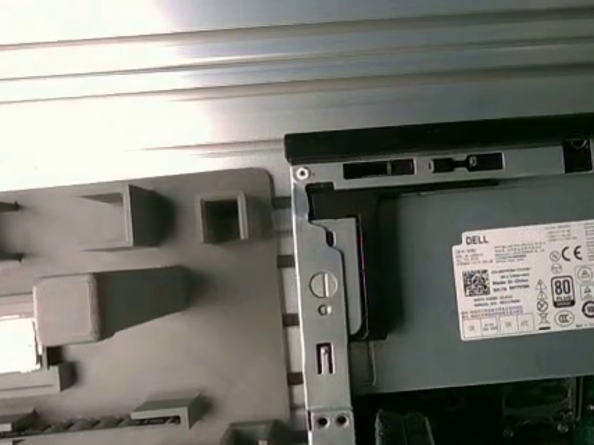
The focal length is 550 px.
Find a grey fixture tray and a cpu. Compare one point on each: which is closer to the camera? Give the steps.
Grey fixture tray: pixel (118, 301), depth ≈ 25.6 cm
Cpu: pixel (10, 344), depth ≈ 35.3 cm
Depths: 25.6 < 35.3
Closer to the camera: grey fixture tray
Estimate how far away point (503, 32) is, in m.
0.381
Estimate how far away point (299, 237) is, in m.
0.203
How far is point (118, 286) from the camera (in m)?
0.259
